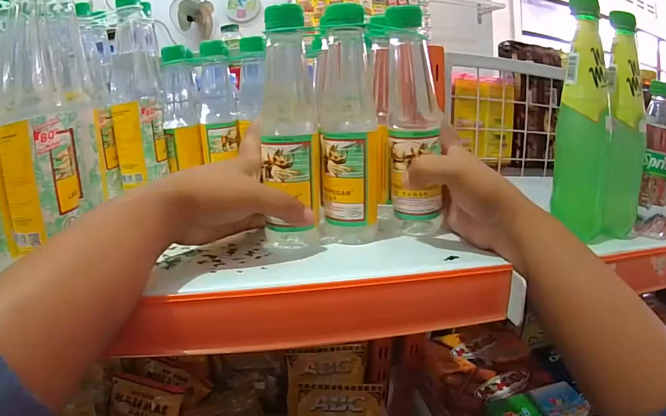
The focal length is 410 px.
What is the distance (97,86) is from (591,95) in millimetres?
508

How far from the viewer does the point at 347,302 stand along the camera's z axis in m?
0.27

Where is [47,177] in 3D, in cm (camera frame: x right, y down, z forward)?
(-20.0, -2.7, 24.0)

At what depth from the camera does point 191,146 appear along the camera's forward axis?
465 mm

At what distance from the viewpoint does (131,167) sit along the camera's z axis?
426mm

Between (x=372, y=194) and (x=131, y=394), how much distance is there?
0.49m

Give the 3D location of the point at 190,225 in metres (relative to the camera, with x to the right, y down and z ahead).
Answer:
(-0.100, 0.011, 0.278)

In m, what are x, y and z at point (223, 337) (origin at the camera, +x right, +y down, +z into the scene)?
(-0.072, 0.084, 0.253)

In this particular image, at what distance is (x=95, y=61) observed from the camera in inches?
15.84

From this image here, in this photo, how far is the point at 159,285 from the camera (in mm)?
262

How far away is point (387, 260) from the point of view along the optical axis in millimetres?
299

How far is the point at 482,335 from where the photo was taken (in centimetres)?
68.6

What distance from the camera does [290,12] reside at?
0.29 m

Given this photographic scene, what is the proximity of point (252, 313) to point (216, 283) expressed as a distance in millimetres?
34

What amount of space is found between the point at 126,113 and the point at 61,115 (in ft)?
0.55

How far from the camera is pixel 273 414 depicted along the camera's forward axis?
599 millimetres
